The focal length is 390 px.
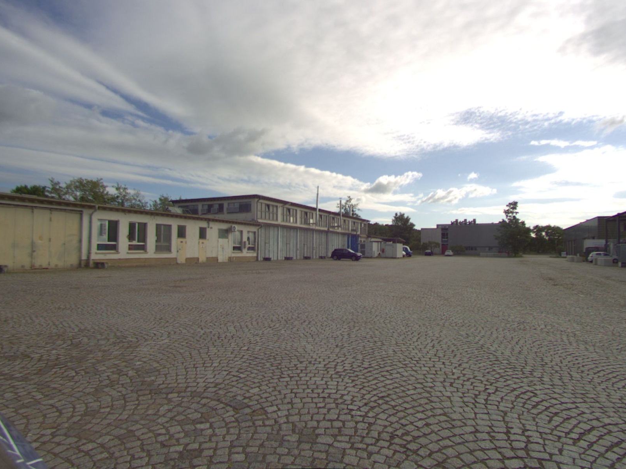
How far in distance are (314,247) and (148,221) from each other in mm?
30688

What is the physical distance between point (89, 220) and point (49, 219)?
8.21 feet

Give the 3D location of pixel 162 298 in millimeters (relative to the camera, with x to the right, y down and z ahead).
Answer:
(-4115, 1709, 10674)

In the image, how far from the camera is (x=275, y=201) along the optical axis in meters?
47.2

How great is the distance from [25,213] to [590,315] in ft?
89.0

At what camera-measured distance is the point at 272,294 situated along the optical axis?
38.1 feet

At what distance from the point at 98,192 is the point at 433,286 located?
77.0 m

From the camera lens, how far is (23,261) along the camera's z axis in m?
22.6

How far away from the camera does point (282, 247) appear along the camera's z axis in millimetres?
49872

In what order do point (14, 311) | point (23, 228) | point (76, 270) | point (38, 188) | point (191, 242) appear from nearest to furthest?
point (14, 311)
point (23, 228)
point (76, 270)
point (191, 242)
point (38, 188)

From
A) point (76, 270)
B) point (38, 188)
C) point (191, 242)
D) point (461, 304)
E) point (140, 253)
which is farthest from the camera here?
point (38, 188)

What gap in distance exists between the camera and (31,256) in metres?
23.0

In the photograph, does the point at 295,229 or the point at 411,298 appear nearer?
the point at 411,298

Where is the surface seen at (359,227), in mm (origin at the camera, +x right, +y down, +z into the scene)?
(9050, -1365, 75999)

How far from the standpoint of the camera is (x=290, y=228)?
50.9 metres

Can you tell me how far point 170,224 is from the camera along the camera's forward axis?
106 feet

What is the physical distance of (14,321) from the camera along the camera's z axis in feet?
24.6

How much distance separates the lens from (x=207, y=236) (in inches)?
1436

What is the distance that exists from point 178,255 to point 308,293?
23.7m

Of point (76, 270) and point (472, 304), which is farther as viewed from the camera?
point (76, 270)

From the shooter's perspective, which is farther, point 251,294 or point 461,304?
point 251,294

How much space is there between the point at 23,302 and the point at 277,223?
38753 mm

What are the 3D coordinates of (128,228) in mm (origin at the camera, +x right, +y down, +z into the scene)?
(-13605, -473, 28793)
